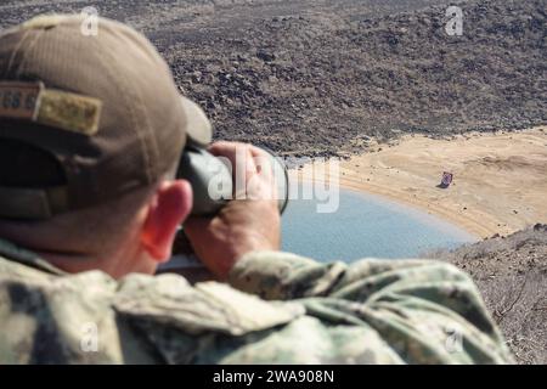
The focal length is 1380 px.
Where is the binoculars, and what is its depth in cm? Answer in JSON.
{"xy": [221, 179], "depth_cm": 148.4}
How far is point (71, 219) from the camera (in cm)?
119.7
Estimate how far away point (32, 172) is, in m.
1.18
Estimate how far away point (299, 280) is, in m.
1.31
